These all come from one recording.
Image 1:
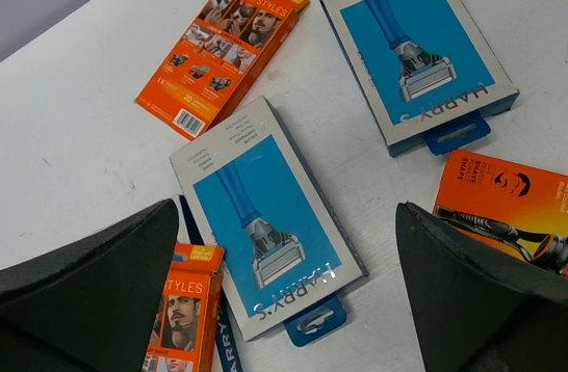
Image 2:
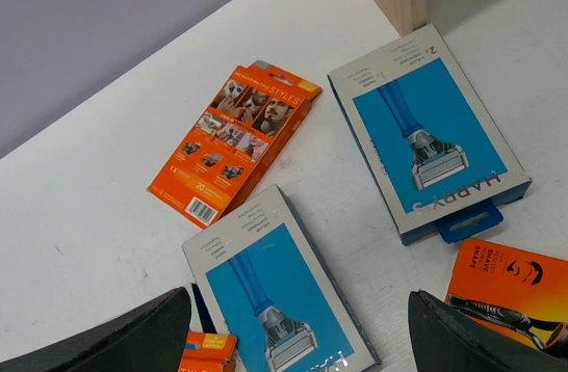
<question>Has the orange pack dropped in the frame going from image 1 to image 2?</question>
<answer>yes</answer>
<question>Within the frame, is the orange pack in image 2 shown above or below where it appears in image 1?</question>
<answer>below</answer>
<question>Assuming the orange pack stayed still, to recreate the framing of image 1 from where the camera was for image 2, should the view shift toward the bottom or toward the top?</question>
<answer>toward the bottom</answer>
